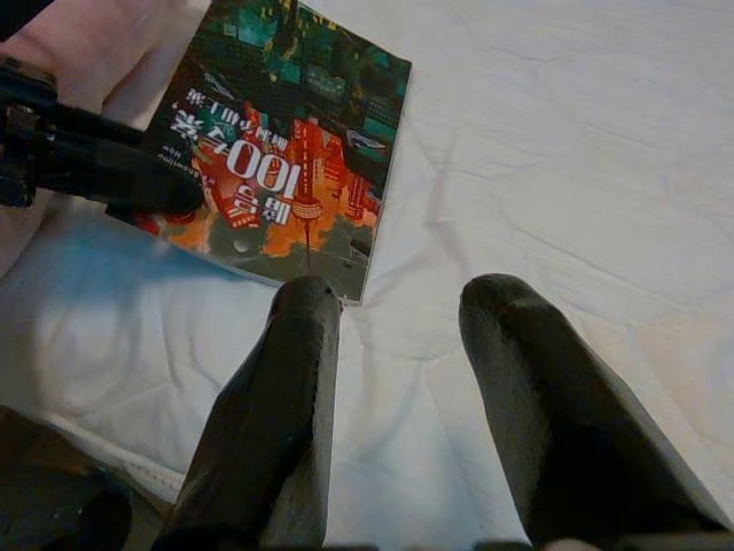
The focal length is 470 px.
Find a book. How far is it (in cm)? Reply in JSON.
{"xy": [279, 111], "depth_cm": 29.1}
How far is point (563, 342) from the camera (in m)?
0.07
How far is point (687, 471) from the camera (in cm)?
6.2
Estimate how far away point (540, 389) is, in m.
0.07
